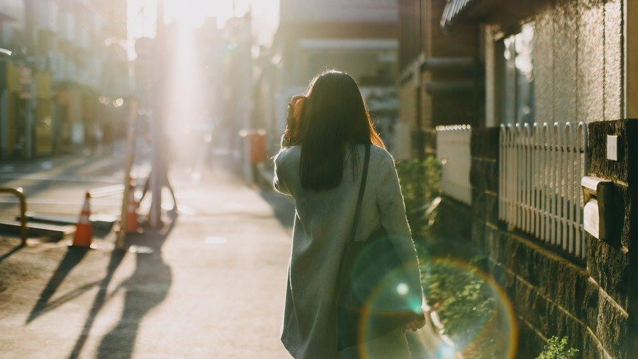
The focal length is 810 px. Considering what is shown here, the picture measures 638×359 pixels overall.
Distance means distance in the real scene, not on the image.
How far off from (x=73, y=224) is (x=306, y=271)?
9554 millimetres

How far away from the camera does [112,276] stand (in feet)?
29.6

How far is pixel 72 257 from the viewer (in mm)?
10031

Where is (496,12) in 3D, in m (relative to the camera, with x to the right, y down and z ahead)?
(2.27, -2.13, 10.34)

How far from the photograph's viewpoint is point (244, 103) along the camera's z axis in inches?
1510

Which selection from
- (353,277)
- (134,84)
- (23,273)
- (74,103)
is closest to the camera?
(353,277)

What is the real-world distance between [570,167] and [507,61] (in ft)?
20.0

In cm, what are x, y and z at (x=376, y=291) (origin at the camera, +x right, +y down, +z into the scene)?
(24, 47, 341)

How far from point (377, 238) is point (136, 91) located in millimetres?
11137

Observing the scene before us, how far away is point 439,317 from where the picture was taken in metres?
6.98

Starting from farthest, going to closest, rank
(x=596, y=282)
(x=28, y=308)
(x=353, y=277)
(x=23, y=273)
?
(x=23, y=273)
(x=28, y=308)
(x=596, y=282)
(x=353, y=277)

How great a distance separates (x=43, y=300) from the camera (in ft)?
25.1

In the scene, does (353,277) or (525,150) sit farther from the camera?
(525,150)

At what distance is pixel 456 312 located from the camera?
6492mm

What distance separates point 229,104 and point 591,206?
74.0m

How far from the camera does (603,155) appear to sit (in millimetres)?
4266

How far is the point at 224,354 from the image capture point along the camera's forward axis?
6051 mm

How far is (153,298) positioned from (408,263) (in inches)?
197

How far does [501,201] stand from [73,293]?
4256mm

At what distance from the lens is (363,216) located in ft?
11.5

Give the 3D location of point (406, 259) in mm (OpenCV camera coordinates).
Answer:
(371, 339, 3438)

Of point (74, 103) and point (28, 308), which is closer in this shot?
point (28, 308)

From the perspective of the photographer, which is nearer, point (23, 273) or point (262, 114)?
point (23, 273)
